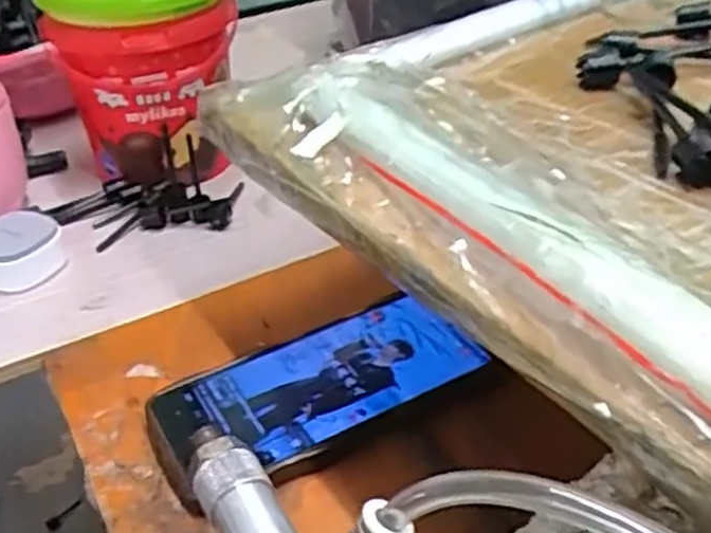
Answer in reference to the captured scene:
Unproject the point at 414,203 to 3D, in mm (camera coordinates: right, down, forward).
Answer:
(20, -22, 284)

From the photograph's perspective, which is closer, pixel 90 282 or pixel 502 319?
pixel 502 319

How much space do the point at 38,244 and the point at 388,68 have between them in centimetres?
26.6

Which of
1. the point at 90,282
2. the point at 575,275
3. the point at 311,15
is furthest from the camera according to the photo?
the point at 311,15

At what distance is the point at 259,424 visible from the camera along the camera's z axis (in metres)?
0.383

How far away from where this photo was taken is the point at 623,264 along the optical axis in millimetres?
230

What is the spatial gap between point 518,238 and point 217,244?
0.328 m

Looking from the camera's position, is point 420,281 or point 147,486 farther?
point 147,486

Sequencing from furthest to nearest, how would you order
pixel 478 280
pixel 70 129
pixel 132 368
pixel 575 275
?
pixel 70 129 > pixel 132 368 > pixel 478 280 > pixel 575 275

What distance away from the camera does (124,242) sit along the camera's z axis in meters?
0.550

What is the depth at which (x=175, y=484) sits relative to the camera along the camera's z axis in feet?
1.198

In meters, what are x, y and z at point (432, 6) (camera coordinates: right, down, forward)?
(0.046, -0.155, 0.489)

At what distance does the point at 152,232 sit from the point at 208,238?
0.041 metres

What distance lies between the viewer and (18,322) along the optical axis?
0.485 meters

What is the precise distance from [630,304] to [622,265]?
0.016 metres

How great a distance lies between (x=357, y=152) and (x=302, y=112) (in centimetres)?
4.9

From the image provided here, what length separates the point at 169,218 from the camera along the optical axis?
21.97 inches

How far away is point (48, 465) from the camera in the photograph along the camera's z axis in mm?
1330

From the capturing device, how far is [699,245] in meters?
0.263

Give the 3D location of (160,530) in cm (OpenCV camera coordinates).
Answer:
(-8.4, 11.3, 34.8)

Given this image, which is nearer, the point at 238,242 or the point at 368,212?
the point at 368,212

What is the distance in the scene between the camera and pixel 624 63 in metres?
0.361
